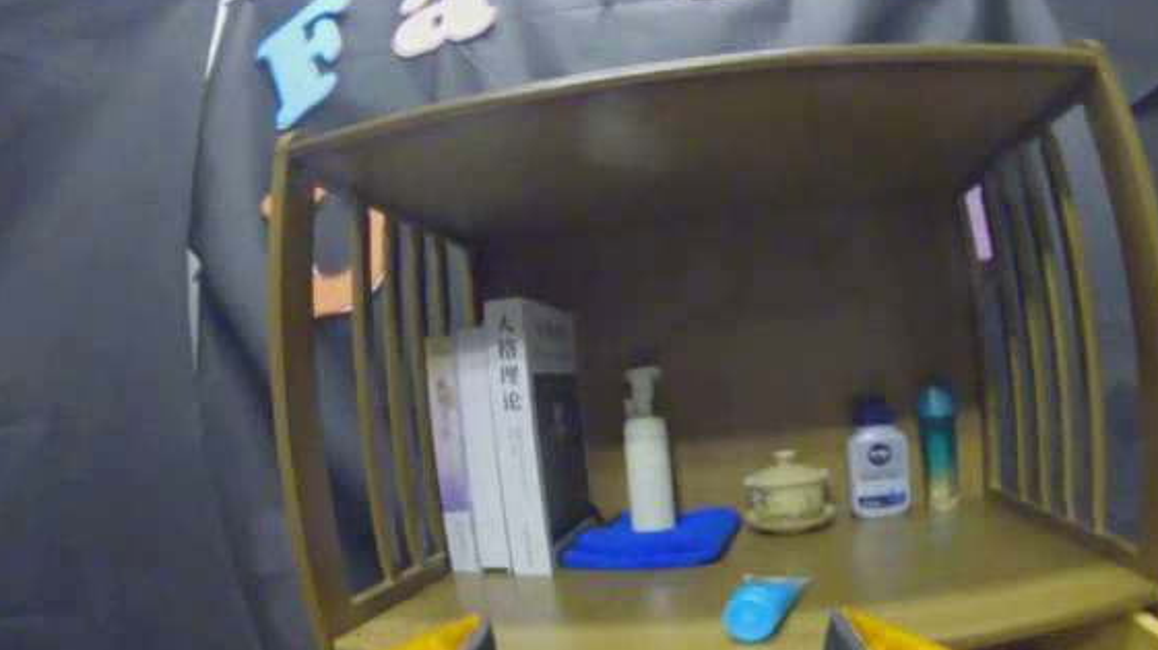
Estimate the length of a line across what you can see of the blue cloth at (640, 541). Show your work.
Physical size ~ 14.7 cm
Endpoints: (567, 547), (734, 534)
Size in pixels = sqrt((734 - 567)**2 + (547 - 534)**2) = 168 px
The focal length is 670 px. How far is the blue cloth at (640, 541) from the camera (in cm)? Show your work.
Distance = focal length * physical size / size in pixels = 670 * 14.7 / 168 = 58.6 cm
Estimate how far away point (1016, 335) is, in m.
0.525
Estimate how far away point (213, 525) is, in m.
0.963
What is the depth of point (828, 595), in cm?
42.8
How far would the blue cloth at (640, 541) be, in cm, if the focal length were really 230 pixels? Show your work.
Distance = focal length * physical size / size in pixels = 230 * 14.7 / 168 = 20.1 cm
